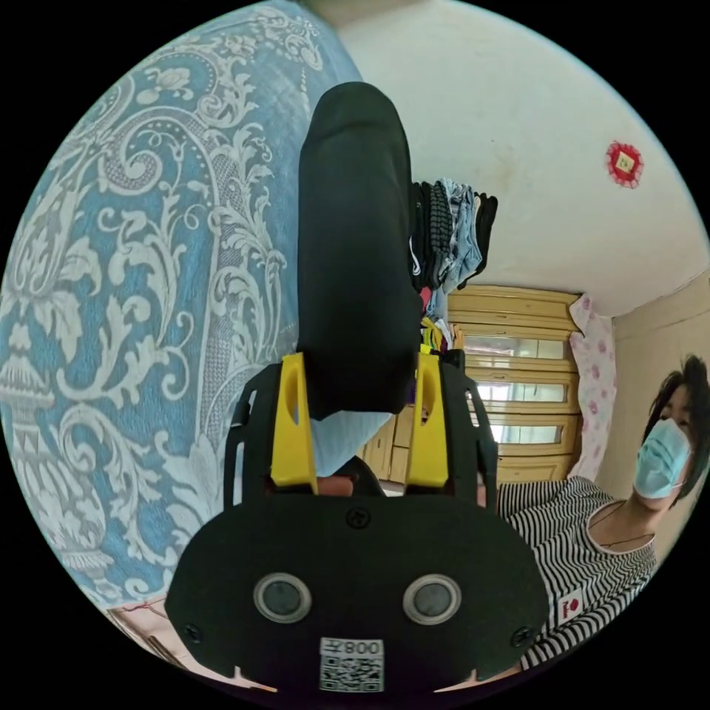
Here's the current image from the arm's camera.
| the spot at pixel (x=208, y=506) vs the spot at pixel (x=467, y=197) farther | spot at pixel (x=467, y=197) |
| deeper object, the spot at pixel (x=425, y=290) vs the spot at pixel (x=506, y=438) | spot at pixel (x=506, y=438) |
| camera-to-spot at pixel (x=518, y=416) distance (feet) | 6 |
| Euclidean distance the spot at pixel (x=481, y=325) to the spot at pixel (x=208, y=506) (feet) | 8 |
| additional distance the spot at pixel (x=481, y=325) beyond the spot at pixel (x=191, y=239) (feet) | 6 |
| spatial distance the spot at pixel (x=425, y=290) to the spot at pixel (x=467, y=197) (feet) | 2 |
